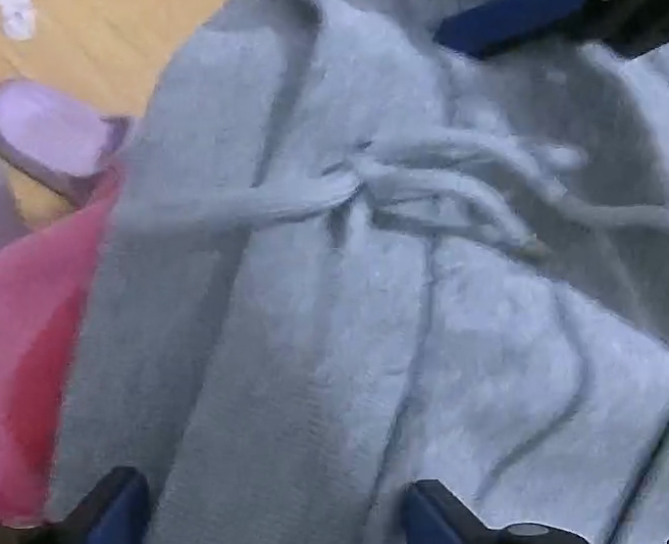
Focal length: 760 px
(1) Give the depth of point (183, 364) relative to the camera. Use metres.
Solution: Approximately 0.15 m
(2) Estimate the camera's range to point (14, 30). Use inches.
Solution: Approximately 27 in
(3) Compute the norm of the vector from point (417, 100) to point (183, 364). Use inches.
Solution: Approximately 4 in
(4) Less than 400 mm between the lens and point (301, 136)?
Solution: Yes
